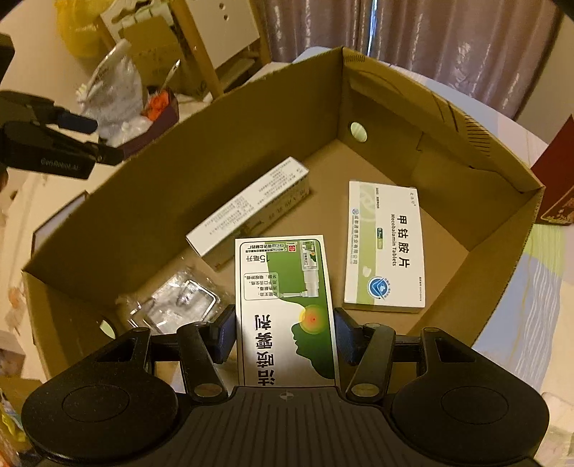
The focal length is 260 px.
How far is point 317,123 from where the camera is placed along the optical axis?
0.854 feet

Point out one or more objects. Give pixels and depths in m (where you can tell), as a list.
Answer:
- green-and-white medicine box (283, 302): 0.131 m
- clear blister pack (179, 298)
- open cardboard box (251, 119): 0.198 m
- dark red book (560, 183)
- white tablet box (386, 248): 0.220 m
- long white carton (251, 212): 0.229 m

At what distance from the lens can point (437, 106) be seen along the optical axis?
16.1 centimetres

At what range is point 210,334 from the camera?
0.311 feet

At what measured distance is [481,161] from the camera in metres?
0.16

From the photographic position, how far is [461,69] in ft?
2.79

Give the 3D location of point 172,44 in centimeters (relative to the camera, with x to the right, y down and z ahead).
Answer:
(-37.8, -67.4, 63.4)

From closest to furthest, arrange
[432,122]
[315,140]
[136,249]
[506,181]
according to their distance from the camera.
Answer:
[506,181]
[432,122]
[136,249]
[315,140]

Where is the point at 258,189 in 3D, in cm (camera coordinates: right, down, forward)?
(-2.5, -5.3, 23.7)

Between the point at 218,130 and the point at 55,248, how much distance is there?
15.2 centimetres

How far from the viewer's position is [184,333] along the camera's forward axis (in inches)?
3.33

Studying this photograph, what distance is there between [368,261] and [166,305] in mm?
182

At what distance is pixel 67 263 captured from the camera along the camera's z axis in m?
0.15

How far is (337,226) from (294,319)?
151 millimetres

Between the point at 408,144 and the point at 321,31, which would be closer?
the point at 408,144

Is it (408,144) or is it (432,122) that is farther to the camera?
(408,144)

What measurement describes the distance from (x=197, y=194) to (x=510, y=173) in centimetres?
25.6

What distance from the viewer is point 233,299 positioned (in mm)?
236
